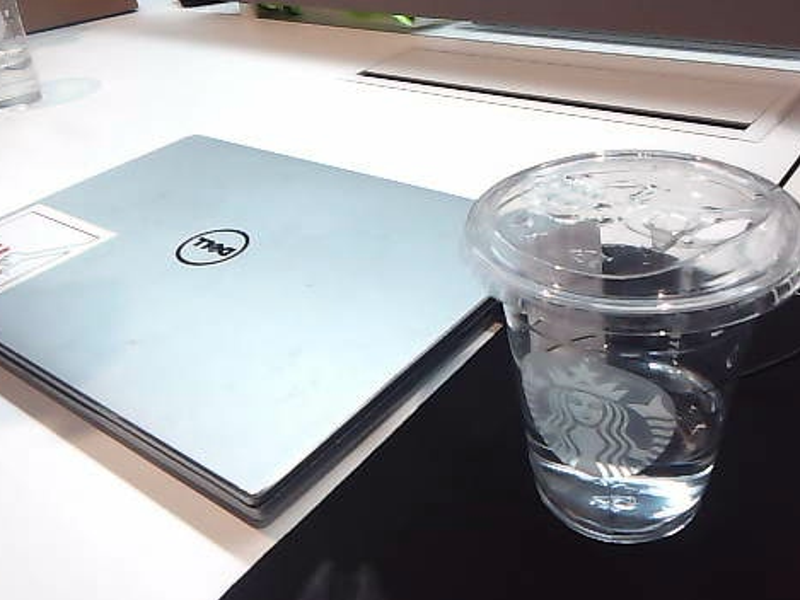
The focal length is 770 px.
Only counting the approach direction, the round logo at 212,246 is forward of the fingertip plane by 32 cm.
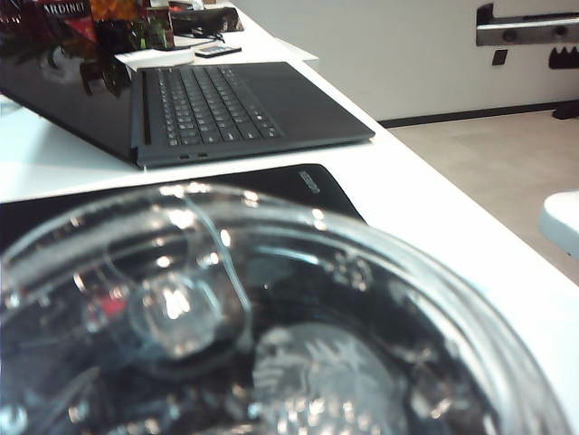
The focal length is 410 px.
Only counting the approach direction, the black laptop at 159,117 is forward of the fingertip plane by 34 cm.
